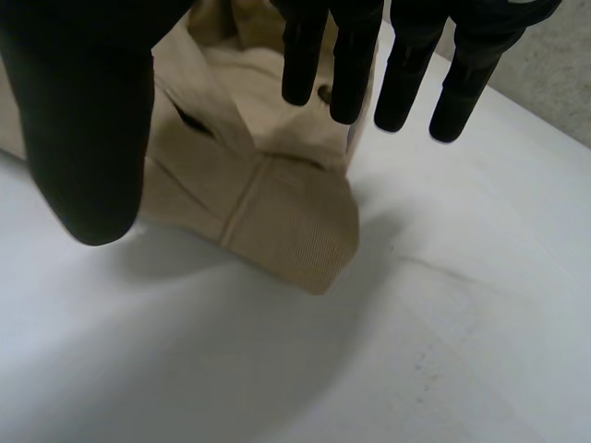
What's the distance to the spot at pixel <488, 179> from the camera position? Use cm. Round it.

around 28 cm

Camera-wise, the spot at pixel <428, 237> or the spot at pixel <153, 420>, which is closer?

the spot at pixel <153, 420>

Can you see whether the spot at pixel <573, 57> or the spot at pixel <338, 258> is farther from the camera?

the spot at pixel <573, 57>

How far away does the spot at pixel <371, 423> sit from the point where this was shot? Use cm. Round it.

around 11 cm

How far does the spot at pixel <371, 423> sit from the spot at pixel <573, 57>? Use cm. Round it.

around 61 cm

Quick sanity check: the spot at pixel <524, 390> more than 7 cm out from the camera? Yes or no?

yes

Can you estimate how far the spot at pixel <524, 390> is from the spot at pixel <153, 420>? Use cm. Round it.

around 14 cm

